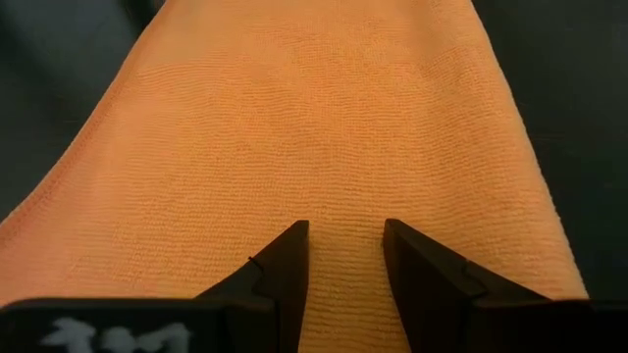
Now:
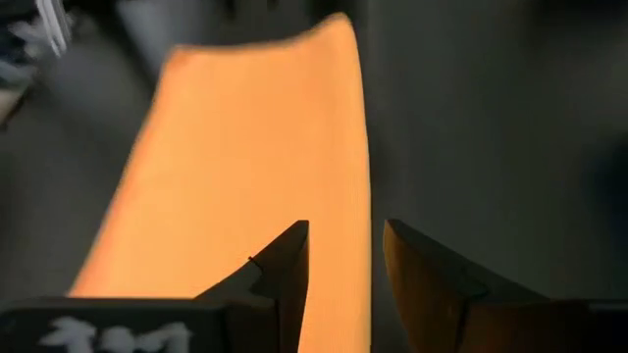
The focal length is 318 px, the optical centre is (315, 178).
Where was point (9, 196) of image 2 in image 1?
out of view
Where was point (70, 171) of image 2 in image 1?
[38, 72]
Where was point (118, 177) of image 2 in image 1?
[108, 79]
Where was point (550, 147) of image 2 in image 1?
out of view
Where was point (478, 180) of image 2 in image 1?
out of view
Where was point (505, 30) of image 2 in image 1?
out of view
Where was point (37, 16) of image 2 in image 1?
out of view
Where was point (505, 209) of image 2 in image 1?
out of view
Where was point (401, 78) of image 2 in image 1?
out of view
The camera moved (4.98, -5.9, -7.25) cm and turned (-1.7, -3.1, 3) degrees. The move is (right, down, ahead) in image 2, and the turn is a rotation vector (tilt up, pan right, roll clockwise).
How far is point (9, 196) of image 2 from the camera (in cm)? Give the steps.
Same point in image 1: out of view, so can't triangulate
Depth by eye ≈ 28.1 cm
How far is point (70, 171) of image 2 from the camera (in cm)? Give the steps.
Same point in image 1: (38, 72)
Lens distortion: small
With the camera's turn undone = (38, 72) rotated by (1.7, 3.1, -3) degrees = (59, 80)
Shift in y = 80 - 171 = -91 px
Pixels from centre = 80 - 178 = -98 px
Depth = (focal length × move down - pixels from centre × move ahead) / shift = (318 × (-5.9) - (-98) × (-7.25)) / (-91) = (-1876.2 - 710.5) / (-91) = -2586.7 / (-91) = 28.4 cm
